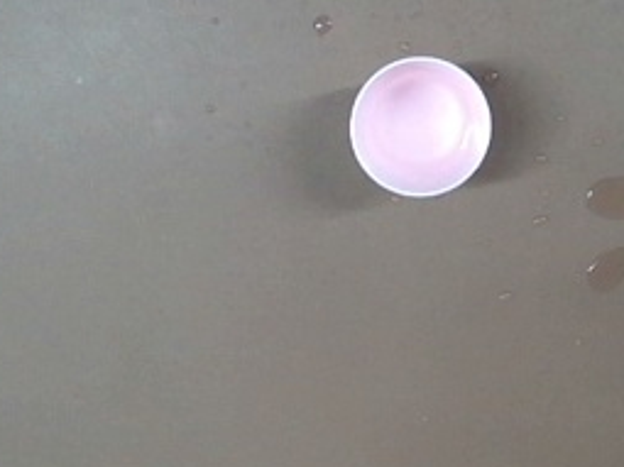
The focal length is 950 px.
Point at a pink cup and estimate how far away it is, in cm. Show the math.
Pixel: (419, 116)
Endpoints: (351, 127), (490, 127)
Size in pixels = 490 − 351 = 139 px
Real size ≈ 8.1 cm
Depth = focal length × real size ÷ size in pixels = 950 × 8.1 ÷ 139 = 55.4 cm
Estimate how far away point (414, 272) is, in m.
0.620
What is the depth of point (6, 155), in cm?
61.0
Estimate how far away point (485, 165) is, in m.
0.606
